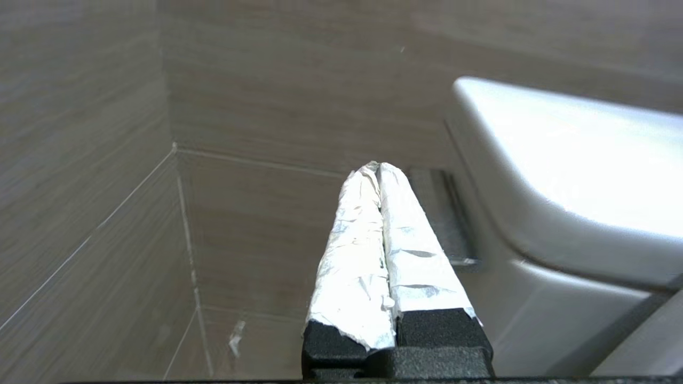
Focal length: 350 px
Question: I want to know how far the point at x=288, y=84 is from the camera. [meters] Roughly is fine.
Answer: ~0.38 meters.

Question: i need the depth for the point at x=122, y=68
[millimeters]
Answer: ~309 millimeters.

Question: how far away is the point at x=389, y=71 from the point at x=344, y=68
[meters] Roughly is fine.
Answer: ~0.05 meters.

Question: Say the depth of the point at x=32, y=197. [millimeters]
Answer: ~236 millimeters.

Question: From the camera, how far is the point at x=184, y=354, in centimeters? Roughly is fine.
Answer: ~59 centimeters.

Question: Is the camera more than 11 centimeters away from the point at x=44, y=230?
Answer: Yes.

